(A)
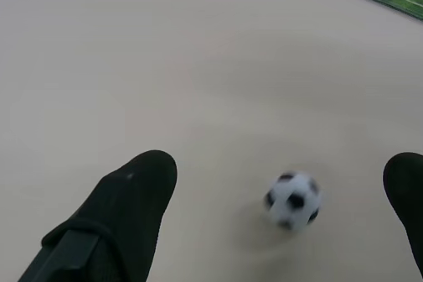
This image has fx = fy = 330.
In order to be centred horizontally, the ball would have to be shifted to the left.
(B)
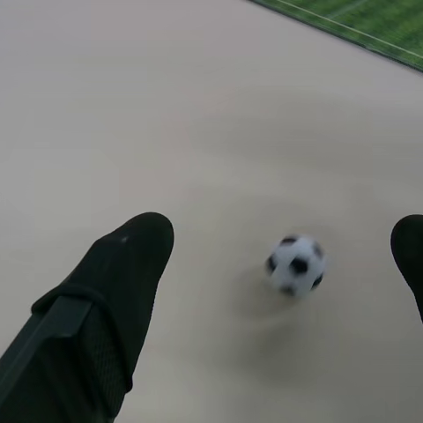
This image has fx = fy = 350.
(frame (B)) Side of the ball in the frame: right.
